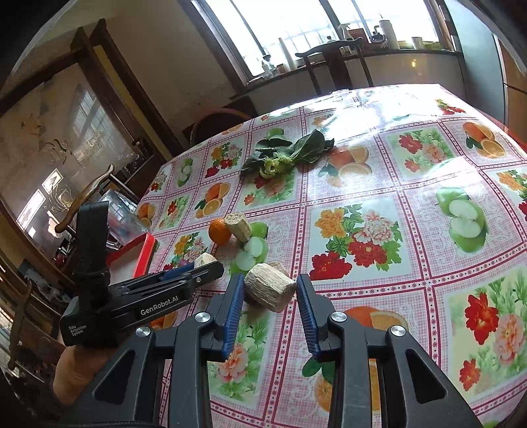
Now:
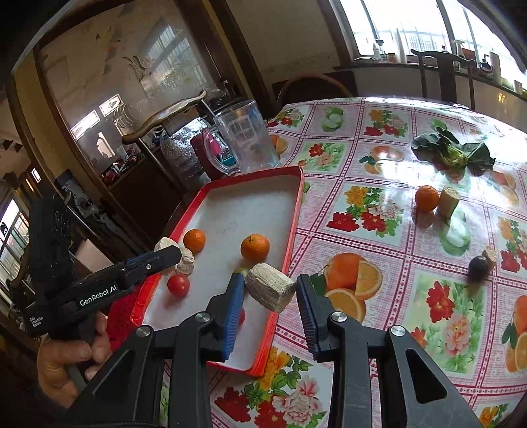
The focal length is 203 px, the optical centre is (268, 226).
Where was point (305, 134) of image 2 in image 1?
[167, 194]
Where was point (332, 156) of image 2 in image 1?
[179, 210]
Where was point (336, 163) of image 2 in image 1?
[179, 216]
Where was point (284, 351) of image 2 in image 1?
hidden
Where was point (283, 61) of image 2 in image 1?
[186, 106]
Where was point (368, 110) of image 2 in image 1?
[211, 150]
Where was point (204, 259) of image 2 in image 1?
hidden
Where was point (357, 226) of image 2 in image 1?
hidden
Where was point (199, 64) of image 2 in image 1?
[112, 132]
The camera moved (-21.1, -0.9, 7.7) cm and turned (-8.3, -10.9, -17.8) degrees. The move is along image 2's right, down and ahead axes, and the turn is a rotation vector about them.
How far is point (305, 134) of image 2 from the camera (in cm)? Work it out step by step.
Match in image 1: (167, 194)
Lens distortion: too large to triangulate
Depth ≈ 42.8 cm
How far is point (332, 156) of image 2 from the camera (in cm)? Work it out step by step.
Match in image 1: (179, 210)
Lens distortion: too large to triangulate
Depth ≈ 36.1 cm
